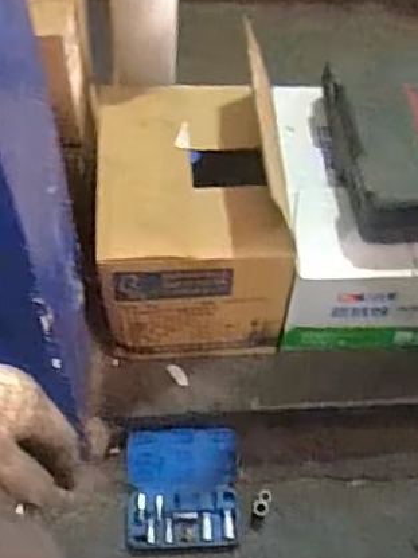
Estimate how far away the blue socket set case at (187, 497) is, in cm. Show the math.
Endpoints: (181, 427), (181, 551)
Actual span: about 23.5 cm
Span in the image = 551 - 427 = 124 px
Focal length: about 750 px
Depth = focal length * actual span / span in the image = 750 * 23.5 / 124 = 142.1 cm
